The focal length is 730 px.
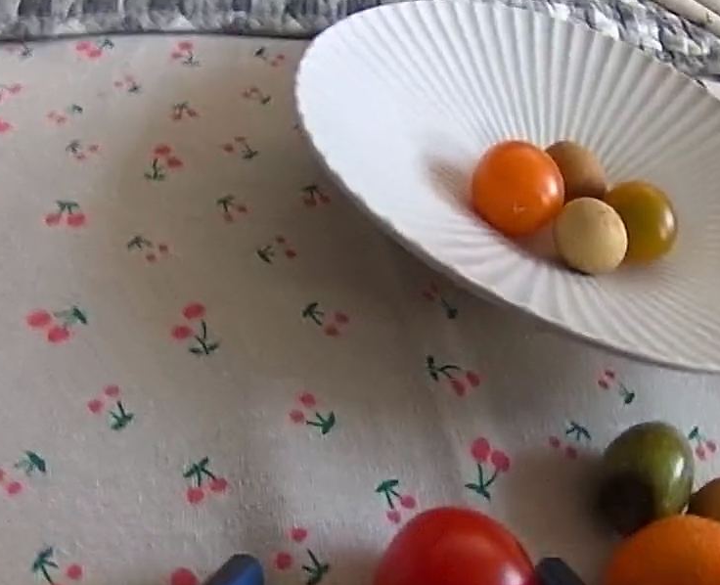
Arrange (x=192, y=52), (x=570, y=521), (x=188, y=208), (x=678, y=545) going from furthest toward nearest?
(x=192, y=52), (x=188, y=208), (x=570, y=521), (x=678, y=545)

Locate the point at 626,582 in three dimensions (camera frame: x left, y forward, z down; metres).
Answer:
(-0.062, 0.151, 0.066)

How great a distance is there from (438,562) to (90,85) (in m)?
0.25

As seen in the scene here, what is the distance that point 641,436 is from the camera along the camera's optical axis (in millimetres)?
185

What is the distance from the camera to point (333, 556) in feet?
0.54

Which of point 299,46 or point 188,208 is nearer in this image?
point 188,208

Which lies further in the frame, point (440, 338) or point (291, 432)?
point (440, 338)

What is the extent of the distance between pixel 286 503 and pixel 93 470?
0.05 metres

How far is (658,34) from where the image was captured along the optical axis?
388 millimetres

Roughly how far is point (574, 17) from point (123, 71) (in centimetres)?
23.7

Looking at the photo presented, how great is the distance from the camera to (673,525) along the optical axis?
154 mm

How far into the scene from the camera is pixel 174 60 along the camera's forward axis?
307 millimetres

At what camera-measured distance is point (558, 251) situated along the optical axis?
24.7 centimetres

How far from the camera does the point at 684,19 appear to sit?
40.6cm

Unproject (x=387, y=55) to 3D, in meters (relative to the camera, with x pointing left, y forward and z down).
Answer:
(-0.010, 0.281, -0.095)

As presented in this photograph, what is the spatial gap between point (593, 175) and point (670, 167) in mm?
59

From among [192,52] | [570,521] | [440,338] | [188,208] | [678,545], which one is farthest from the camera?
[192,52]

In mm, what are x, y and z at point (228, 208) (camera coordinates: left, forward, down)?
(45, 245, -29)

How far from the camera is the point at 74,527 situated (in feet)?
0.52

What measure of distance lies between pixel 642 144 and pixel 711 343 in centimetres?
13.1

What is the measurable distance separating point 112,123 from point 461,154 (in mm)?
136

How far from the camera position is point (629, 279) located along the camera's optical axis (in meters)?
0.25

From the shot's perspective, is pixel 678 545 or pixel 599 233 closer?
pixel 678 545
